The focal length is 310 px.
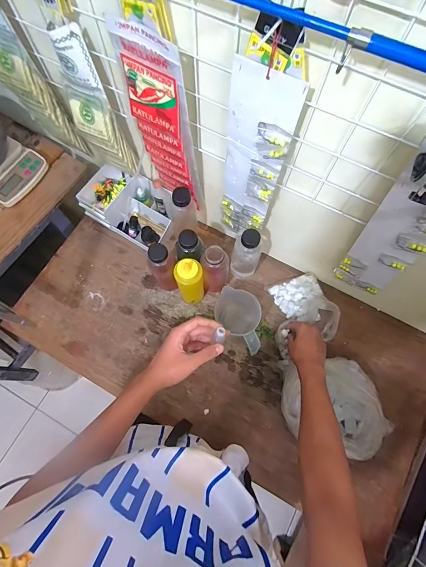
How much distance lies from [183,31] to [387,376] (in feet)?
2.56

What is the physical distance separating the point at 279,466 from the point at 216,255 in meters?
0.47

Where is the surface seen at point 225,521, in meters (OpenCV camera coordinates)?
(0.015, 0.292, 0.375)

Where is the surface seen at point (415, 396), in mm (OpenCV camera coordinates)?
(463, 258, 700)

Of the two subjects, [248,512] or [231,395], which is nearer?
[248,512]

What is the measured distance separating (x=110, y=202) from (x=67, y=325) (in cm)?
32.6

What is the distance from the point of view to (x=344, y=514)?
14.63 inches

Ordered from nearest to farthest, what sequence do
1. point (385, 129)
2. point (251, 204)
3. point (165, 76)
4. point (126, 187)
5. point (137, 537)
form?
point (137, 537) → point (385, 129) → point (165, 76) → point (251, 204) → point (126, 187)

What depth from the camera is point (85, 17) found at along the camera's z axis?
1.508 feet

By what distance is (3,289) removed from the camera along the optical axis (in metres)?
1.45

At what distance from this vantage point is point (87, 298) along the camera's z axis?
78.5cm

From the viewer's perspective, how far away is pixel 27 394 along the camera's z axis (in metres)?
1.36

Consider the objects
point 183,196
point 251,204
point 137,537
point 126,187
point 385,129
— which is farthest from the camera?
point 126,187

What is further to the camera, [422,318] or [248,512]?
[422,318]

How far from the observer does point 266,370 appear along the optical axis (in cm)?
73.4

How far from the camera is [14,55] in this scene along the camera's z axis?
1.817 feet

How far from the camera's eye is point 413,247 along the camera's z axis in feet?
1.58

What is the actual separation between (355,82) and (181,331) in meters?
0.41

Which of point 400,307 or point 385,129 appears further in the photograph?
point 400,307

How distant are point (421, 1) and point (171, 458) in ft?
1.79

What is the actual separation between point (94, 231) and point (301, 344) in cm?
59.8

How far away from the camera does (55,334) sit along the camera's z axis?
755 millimetres

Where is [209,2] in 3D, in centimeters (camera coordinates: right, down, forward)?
(-0.4, -32.3, 35.1)
